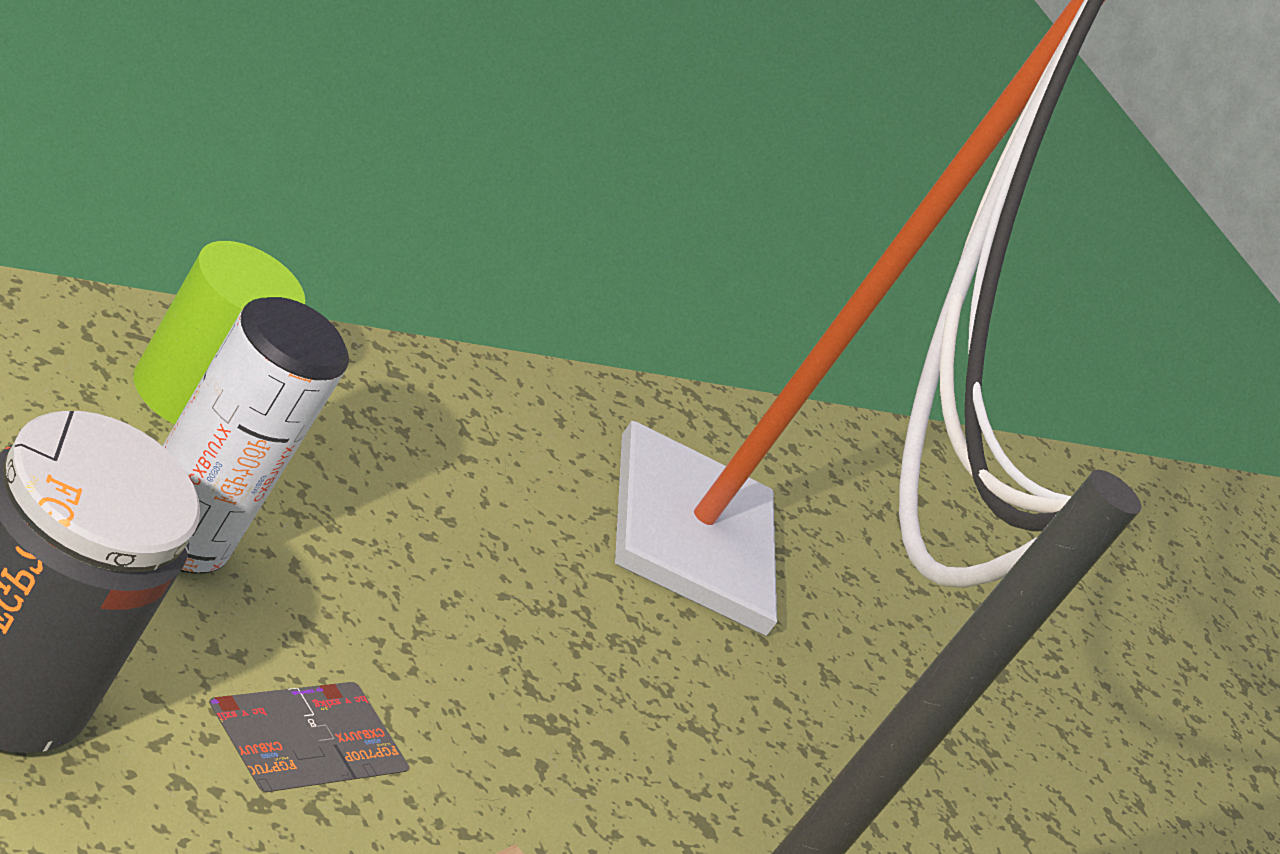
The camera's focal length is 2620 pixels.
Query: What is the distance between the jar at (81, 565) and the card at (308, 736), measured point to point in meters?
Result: 0.20 m
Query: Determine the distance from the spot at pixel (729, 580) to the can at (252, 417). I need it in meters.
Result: 0.36 m
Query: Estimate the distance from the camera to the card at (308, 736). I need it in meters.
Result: 1.18 m
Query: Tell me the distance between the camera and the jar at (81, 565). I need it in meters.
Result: 1.01 m
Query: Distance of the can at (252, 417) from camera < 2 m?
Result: yes
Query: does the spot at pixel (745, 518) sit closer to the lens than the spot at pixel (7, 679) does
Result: no
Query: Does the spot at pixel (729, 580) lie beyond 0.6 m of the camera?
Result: yes
